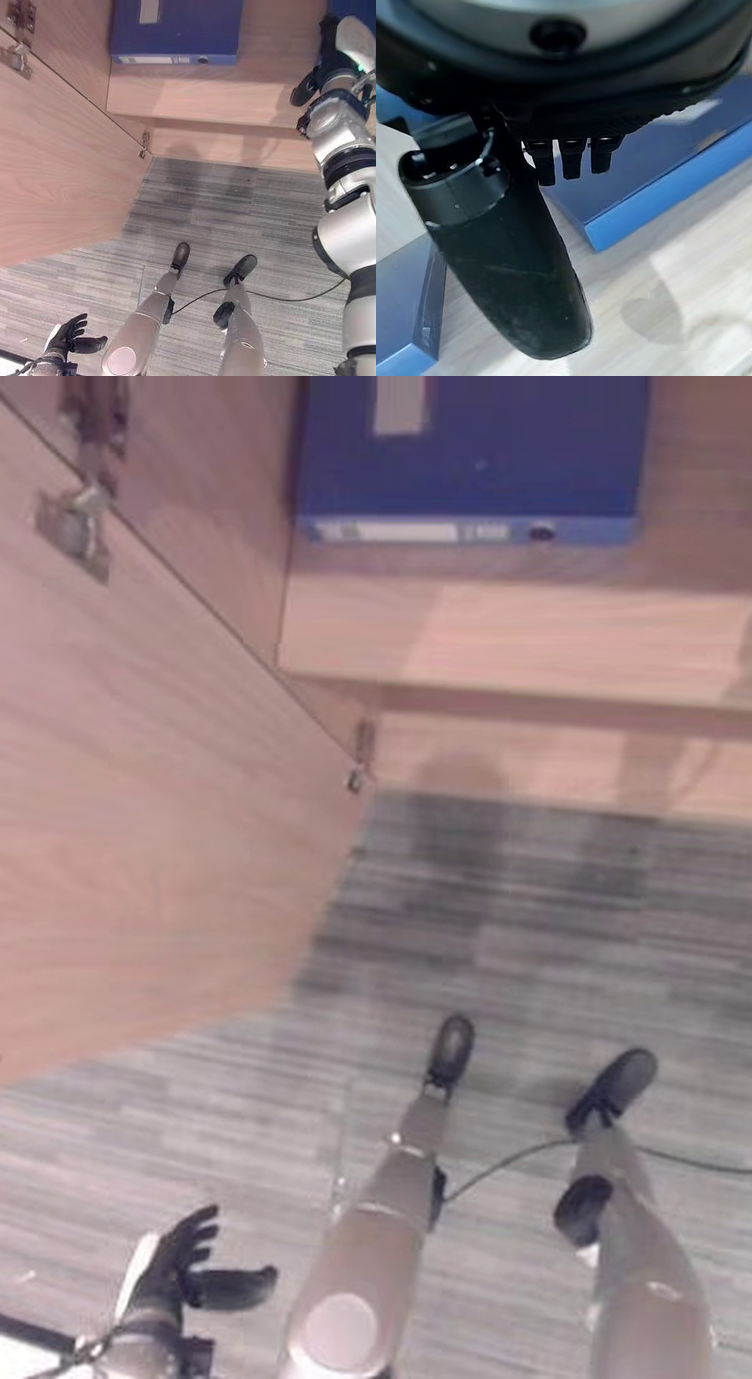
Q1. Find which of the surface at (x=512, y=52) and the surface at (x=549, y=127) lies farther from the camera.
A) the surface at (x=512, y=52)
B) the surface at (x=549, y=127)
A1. B

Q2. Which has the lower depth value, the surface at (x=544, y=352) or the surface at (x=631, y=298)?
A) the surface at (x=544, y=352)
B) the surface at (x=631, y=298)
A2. A

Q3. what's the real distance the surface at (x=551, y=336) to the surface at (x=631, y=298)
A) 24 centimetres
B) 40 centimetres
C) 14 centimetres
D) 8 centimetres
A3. C

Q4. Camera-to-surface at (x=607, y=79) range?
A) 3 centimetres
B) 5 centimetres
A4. B

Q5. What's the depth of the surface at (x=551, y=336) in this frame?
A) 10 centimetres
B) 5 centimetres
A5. A

